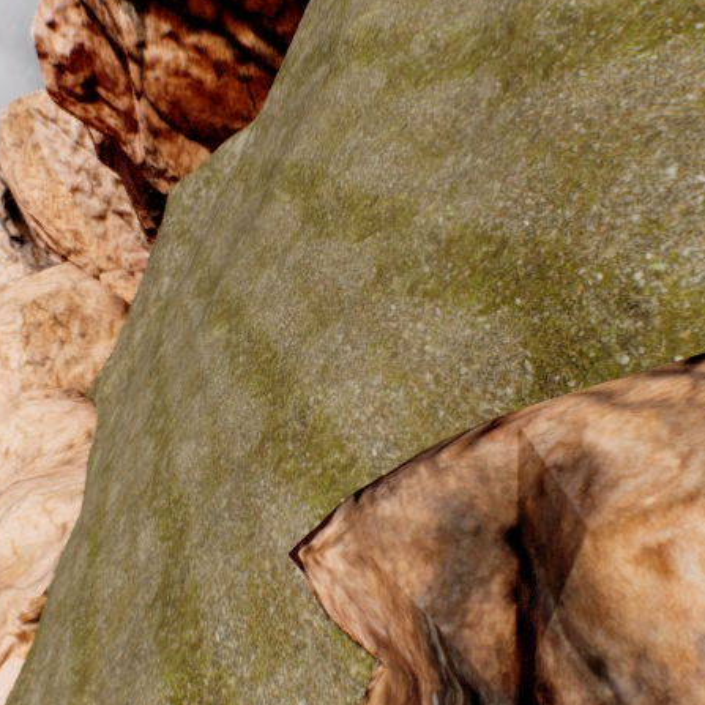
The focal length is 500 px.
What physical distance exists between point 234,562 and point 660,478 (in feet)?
17.5

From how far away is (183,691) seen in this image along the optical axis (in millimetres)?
5993

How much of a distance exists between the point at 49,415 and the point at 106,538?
16094 mm

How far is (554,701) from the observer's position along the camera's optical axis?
2.94m

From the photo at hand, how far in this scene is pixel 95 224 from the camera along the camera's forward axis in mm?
63229

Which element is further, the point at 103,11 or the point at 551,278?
the point at 103,11

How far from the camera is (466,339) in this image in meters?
5.94

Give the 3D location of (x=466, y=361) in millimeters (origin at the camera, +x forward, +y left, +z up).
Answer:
(5804, -1250, -120)

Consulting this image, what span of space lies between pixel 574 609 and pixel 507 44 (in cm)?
768

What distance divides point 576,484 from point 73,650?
10219 millimetres

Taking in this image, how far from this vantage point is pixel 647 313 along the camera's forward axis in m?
4.37

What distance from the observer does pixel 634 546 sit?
2.67m

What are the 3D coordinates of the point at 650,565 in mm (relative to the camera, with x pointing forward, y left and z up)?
(2598, -1464, -1062)

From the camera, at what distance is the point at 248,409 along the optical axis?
844 centimetres

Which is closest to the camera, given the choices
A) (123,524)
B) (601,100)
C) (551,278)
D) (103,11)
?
(551,278)

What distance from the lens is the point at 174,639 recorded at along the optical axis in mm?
6532

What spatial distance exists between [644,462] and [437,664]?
2198 millimetres

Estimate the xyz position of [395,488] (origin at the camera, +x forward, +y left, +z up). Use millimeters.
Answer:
(4800, -385, -1298)

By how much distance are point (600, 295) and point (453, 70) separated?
5685 millimetres

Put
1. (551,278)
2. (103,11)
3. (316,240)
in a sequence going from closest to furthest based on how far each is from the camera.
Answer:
(551,278), (316,240), (103,11)

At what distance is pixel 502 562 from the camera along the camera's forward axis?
3747 millimetres

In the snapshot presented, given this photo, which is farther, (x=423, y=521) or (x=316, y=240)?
(x=316, y=240)

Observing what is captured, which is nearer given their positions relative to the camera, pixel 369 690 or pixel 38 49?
pixel 369 690
